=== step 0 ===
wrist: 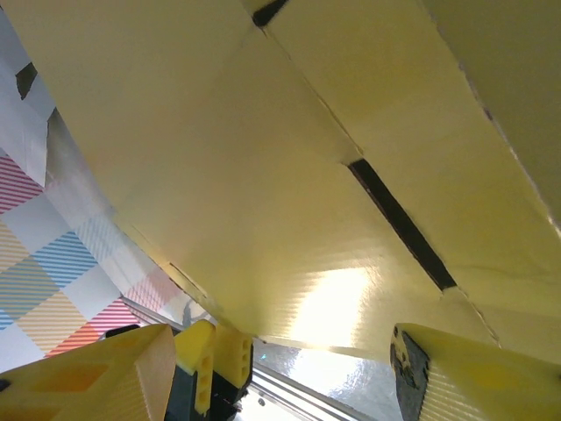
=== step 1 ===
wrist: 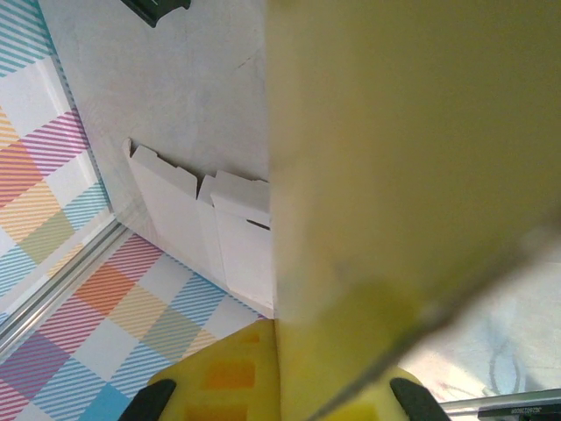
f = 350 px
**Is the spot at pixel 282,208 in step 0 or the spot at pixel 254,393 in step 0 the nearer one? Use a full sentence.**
Out of the spot at pixel 282,208 in step 0 and the spot at pixel 254,393 in step 0, closest to the camera is the spot at pixel 282,208 in step 0.

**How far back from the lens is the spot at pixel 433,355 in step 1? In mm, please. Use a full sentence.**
Relative to the camera, the spot at pixel 433,355 in step 1 sits at a depth of 468 millimeters.

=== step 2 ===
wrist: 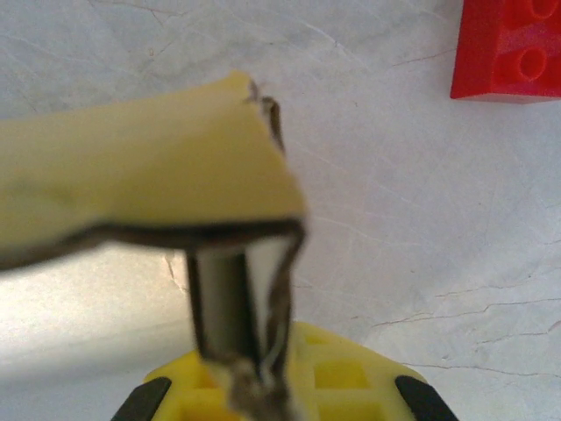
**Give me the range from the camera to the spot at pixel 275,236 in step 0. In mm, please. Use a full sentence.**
The spot at pixel 275,236 in step 0 lies at roughly 158 millimeters from the camera.

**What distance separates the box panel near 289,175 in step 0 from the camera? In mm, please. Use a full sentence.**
From the lens, the box panel near 289,175 in step 0 is about 127 millimeters away.

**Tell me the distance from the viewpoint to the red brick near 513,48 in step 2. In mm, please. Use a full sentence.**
The red brick near 513,48 in step 2 sits 102 millimeters from the camera.

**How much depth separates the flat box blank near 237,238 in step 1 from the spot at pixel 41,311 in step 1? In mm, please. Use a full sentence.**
Seen from the camera, the spot at pixel 41,311 in step 1 lies further off than the flat box blank near 237,238 in step 1 by about 216 millimeters.

